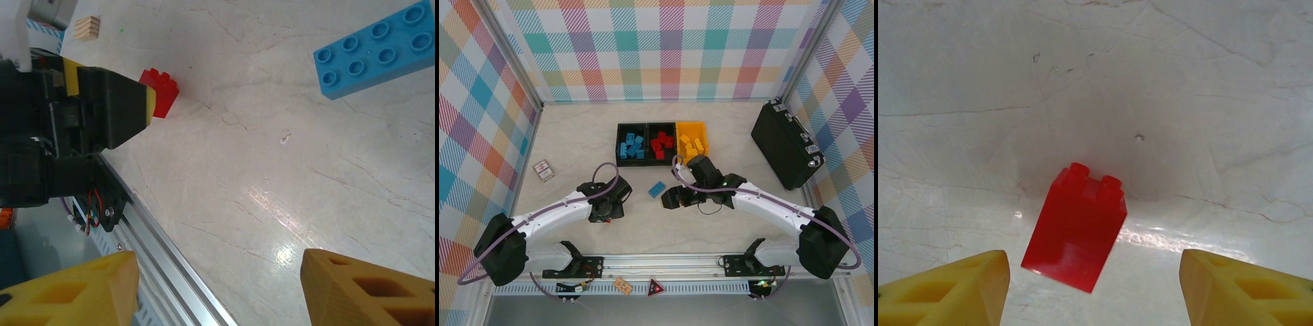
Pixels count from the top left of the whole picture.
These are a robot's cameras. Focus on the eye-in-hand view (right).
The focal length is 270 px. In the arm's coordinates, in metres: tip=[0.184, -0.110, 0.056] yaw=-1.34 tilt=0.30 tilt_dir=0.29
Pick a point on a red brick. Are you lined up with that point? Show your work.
Red brick: at (1075, 228)
Where the gripper would land: (1094, 248)
Error right in the image ≈ -0.007 m
Error up in the image ≈ 0.008 m
Image right, in the arm's axes = (cos(yaw), sin(yaw)) = (cos(-1.34), sin(-1.34)) = (0.229, -0.973)
Image up, in the arm's axes = (-sin(yaw), cos(yaw)) = (0.973, 0.229)
Move = error right · image right + error up · image up = -0.007 · (0.229, -0.973) + 0.008 · (0.973, 0.229) = (0.006, 0.009) m
Target = tip + move = (0.184, -0.110) + (0.006, 0.009) = (0.190, -0.101) m
Distance to move = √(0.006² + 0.009²) = 0.011 m
Lined up (within 0.02 m)? 0.011 < 0.02, so yes
